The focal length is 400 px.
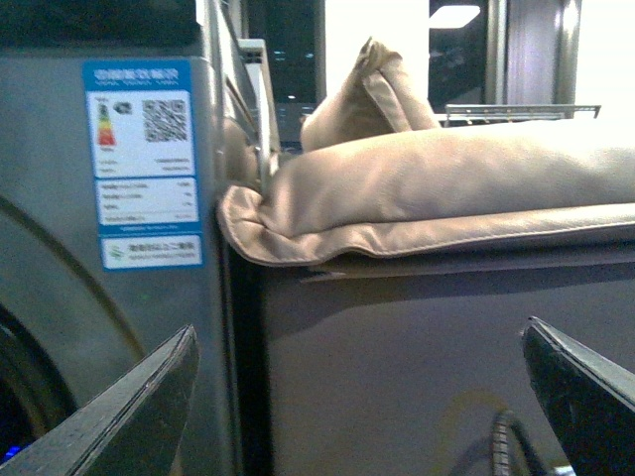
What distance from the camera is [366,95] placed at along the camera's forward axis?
0.630m

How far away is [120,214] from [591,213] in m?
0.343

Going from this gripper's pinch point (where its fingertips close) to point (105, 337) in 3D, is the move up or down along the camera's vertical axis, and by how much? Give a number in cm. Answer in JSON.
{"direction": "down", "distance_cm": 4.4}

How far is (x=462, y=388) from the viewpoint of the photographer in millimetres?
330

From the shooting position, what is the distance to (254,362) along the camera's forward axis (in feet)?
1.081

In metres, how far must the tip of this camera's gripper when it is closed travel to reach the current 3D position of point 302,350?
0.225

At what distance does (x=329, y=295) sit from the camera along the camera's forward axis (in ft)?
1.028

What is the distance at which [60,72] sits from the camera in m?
0.241

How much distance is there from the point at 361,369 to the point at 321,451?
8.0 cm

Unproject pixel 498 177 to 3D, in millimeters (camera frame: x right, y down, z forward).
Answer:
(142, -52, 308)

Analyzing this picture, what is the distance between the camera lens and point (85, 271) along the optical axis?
0.263m

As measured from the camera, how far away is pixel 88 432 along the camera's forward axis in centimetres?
6.6

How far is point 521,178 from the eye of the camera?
1.015 ft

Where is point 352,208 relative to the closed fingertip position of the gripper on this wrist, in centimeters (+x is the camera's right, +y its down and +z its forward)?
(1.7, -4.7, 18.9)

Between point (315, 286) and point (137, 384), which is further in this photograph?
point (315, 286)

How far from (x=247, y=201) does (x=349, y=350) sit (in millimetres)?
145

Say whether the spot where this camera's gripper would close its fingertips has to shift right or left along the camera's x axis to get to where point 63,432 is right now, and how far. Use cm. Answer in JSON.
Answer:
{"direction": "left", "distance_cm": 5.1}

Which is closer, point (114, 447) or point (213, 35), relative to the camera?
point (114, 447)

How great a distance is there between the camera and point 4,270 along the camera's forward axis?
0.851 feet

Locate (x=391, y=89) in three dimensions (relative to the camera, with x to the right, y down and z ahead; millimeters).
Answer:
(118, -246, 633)

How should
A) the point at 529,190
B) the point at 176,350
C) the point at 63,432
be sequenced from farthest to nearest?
the point at 529,190
the point at 176,350
the point at 63,432

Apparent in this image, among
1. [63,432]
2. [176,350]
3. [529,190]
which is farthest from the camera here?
[529,190]

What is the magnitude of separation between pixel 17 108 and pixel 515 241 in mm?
345

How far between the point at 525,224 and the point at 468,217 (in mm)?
41

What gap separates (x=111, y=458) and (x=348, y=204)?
0.781ft

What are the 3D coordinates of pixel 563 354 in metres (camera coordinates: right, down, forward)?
(0.051, 0.023, 0.081)

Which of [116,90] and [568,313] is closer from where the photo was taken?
[116,90]
